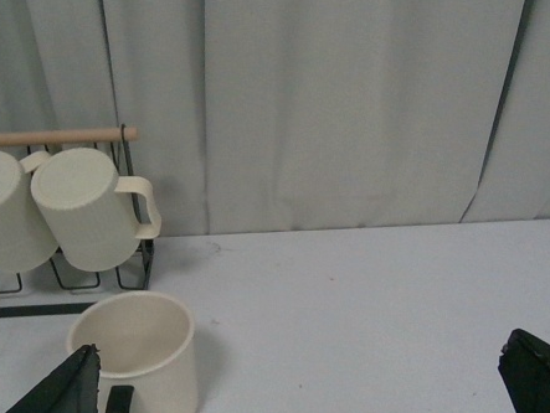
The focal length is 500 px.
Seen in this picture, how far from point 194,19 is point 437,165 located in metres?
0.33

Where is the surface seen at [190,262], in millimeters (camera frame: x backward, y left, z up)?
(-590, 102, -68)

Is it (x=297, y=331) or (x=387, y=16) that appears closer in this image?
(x=297, y=331)

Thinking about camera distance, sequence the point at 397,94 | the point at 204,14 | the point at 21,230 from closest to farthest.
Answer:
the point at 21,230 < the point at 204,14 < the point at 397,94

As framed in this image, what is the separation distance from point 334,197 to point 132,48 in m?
0.30

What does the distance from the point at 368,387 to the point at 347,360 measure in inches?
1.38

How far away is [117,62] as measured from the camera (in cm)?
49.9

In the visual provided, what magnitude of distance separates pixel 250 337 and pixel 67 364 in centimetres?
40.2

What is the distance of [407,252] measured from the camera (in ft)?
2.03

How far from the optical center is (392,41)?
53.3cm

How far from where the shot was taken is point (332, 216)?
651mm

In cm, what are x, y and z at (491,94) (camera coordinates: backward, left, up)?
(-56.8, -23.7, 12.2)

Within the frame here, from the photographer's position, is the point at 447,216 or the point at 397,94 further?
the point at 447,216

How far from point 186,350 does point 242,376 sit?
0.11 meters

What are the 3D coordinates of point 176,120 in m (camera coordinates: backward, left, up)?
(-0.549, 0.109, 0.095)

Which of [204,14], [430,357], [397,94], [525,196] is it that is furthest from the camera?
[525,196]

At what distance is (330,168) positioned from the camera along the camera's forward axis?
1.993ft

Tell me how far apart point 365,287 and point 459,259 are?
0.13m

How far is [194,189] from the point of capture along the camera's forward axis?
59.9cm

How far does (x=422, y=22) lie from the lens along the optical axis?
0.53 m

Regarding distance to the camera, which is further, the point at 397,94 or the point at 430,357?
the point at 397,94

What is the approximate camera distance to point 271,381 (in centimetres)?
42.5

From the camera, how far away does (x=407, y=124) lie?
0.58 metres
